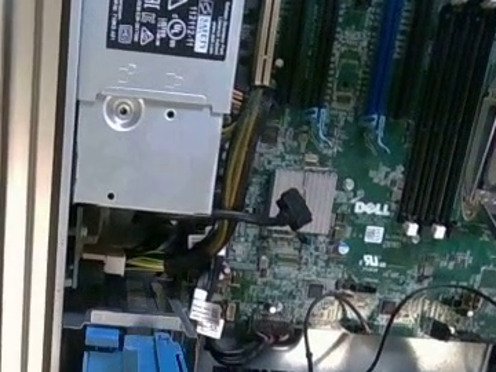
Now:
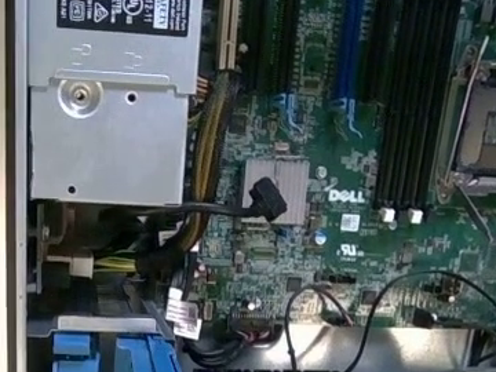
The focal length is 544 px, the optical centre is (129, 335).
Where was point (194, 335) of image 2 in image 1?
[216, 334]
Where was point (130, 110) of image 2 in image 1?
[168, 126]
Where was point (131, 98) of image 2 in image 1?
[170, 115]
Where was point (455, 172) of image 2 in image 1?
[481, 191]
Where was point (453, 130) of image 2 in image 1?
[482, 149]
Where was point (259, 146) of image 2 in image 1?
[289, 157]
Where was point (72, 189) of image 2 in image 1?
[111, 195]
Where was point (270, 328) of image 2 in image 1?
[290, 332]
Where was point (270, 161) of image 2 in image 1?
[299, 172]
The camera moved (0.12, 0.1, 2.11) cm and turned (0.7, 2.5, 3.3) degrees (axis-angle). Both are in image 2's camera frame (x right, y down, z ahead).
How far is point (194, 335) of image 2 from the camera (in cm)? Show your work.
Match in image 1: (216, 334)
Lens distortion: small
Corrected for the turn = (216, 334) rotated by (-0.7, -2.5, -3.3) degrees = (192, 336)
Shift in x = 192 − 194 = -2 px, too small to triangulate
Depth ≈ 33.8 cm
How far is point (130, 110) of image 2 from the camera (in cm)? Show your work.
Match in image 1: (168, 126)
Lens distortion: small
Corrected for the turn = (168, 126) rotated by (-0.7, -2.5, -3.3) degrees = (132, 133)
Shift in y = 133 − 110 = 23 px
Pixels from centre = 133 − 335 = -202 px
Depth = (focal length × move down − pixels from centre × move ahead) ÷ shift = (544 × 0.1 − (-202) × 2.11) ÷ 23 = (54.4 − (-426.22)) ÷ 23 = 480.62 ÷ 23 = 20.9 cm
